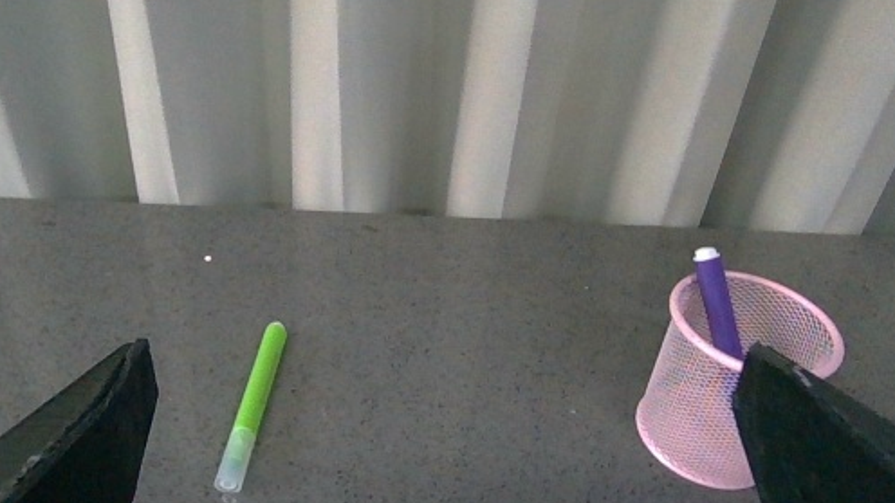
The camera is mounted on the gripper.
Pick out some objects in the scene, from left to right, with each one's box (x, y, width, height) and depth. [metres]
pink mesh cup: [635, 272, 209, 217], 0.411 m
purple marker: [695, 247, 48, 114], 0.415 m

